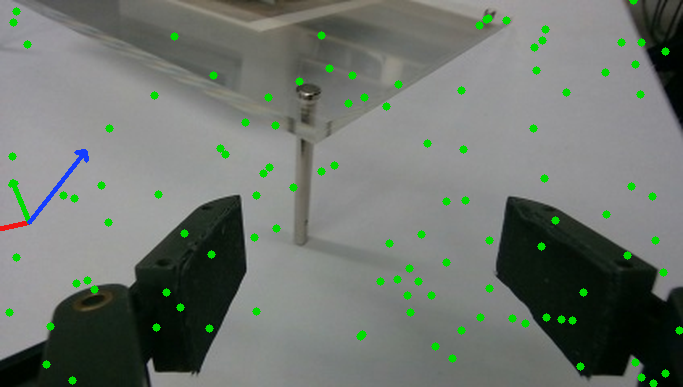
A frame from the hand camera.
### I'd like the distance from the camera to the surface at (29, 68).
About 24.4 centimeters.

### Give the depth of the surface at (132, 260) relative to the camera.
About 14.7 centimeters.

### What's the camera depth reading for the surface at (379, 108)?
About 20.6 centimeters.

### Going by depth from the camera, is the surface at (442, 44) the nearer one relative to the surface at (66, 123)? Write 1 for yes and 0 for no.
0

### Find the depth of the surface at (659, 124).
About 19.0 centimeters.

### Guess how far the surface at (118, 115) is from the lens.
About 20.9 centimeters.

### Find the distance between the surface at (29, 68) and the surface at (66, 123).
About 8.2 centimeters.

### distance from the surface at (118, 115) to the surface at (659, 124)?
About 30.9 centimeters.

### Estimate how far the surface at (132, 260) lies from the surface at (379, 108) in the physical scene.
About 14.7 centimeters.

